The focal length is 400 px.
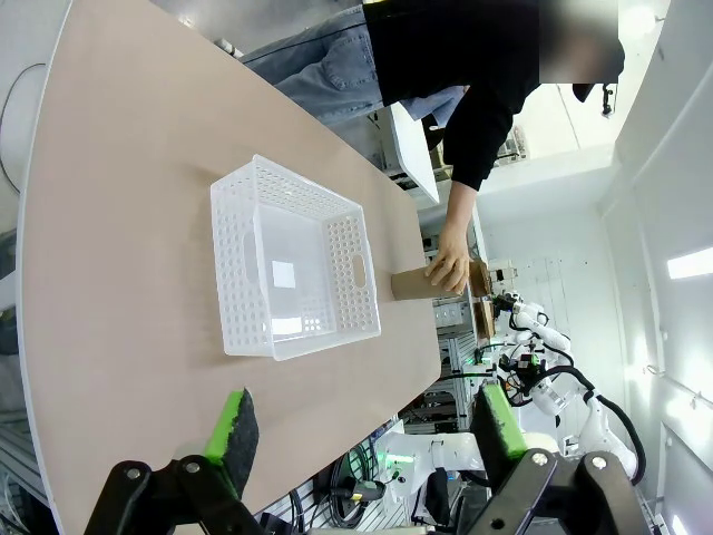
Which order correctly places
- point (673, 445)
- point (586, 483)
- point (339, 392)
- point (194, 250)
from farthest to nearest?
point (673, 445)
point (339, 392)
point (194, 250)
point (586, 483)

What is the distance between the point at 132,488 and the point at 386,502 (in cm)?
112.8

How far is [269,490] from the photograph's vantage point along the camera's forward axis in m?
0.424

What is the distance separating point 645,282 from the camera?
3.762 meters

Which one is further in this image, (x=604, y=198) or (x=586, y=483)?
(x=604, y=198)

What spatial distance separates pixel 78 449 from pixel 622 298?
5455mm

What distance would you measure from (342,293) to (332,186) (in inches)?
8.23

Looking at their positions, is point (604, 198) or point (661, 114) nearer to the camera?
point (661, 114)

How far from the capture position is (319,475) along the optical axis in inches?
29.72

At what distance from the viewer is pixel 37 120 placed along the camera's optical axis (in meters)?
0.239

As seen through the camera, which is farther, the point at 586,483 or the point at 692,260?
the point at 692,260

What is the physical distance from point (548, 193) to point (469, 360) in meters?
2.747

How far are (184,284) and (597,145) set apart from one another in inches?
193.63

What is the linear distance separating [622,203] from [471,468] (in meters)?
4.455

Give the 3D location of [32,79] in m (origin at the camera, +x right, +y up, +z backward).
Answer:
(-0.946, 0.568, -0.803)

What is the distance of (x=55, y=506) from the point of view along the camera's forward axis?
0.659 ft

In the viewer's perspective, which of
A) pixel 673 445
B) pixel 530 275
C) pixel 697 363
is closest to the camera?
pixel 697 363

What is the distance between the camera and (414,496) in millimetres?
1219

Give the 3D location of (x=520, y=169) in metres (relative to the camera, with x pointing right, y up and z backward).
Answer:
(1.952, 1.222, -4.396)

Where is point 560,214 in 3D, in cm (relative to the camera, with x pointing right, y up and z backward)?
(259.4, 74.4, -461.6)

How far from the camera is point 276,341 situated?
498mm

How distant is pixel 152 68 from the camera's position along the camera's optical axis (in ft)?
1.192

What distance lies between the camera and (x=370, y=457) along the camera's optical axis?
0.995 m
